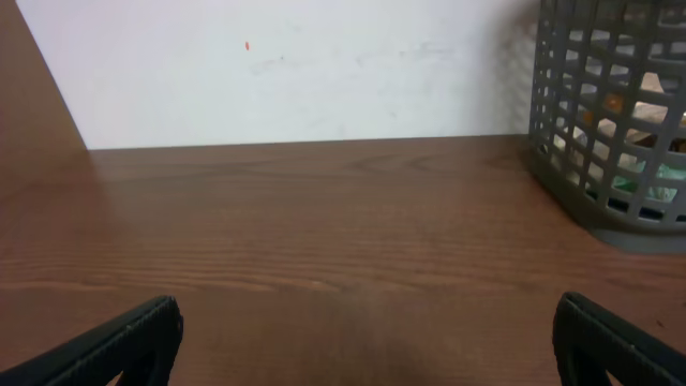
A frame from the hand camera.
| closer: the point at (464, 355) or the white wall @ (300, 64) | The point at (464, 355). |
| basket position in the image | (611, 118) |
